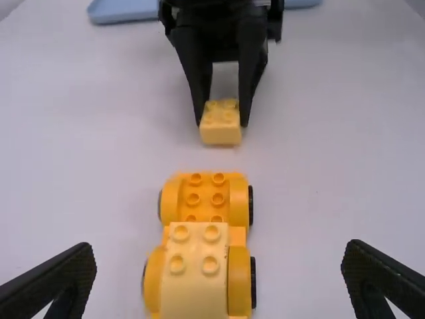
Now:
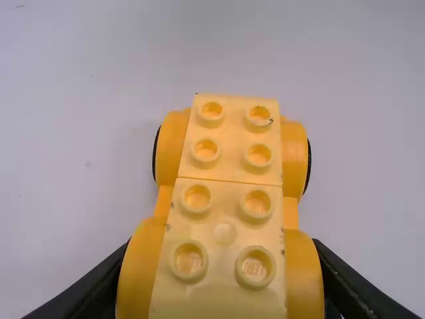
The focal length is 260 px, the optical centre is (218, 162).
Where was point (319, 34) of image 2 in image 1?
hidden
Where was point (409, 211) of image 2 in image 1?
[301, 193]
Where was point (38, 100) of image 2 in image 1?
[73, 160]
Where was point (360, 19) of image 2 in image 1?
[281, 71]
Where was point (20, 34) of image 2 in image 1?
[57, 121]
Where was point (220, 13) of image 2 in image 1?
[184, 84]
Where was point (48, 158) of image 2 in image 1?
[83, 193]
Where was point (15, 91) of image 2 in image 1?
[59, 157]
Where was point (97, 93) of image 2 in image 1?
[108, 150]
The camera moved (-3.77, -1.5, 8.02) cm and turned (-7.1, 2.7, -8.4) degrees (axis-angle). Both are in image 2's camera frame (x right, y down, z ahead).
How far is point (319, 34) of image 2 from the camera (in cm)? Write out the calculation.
Match in image 1: hidden, so can't triangulate
Depth ~ 18.9 cm
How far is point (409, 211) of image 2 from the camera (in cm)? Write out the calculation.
Match in image 1: (301, 193)
Lens distortion: small
Corrected for the turn = (301, 193) rotated by (7.1, -2.7, 8.4) degrees = (284, 171)
Disparity in x = 284 - 409 = -125 px
Pixels from centre = 284 - 218 = 66 px
Depth = (focal length * move right - pixels from centre * move ahead) / disparity = (260 * (-3.77) - 66 * 8.02) / (-125) = (-980.2 - 529.32) / (-125) = -1509.52 / (-125) = 12.1 cm
